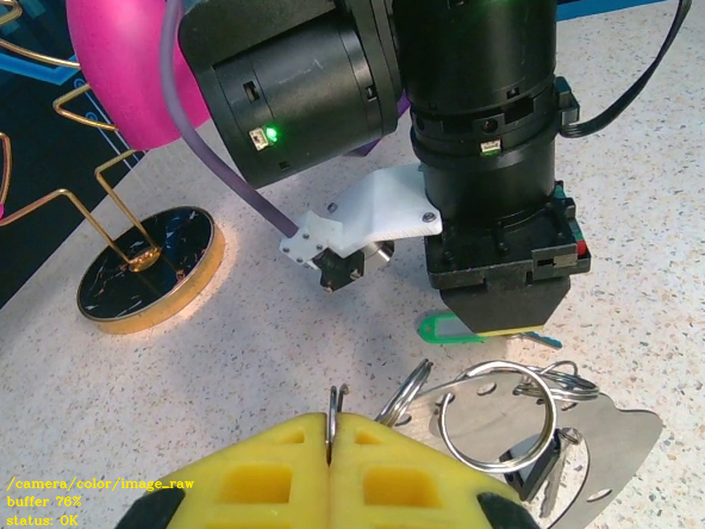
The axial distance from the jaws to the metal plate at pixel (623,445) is 4 cm.
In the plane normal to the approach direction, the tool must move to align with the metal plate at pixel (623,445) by 9 cm to the right and 4 cm down.
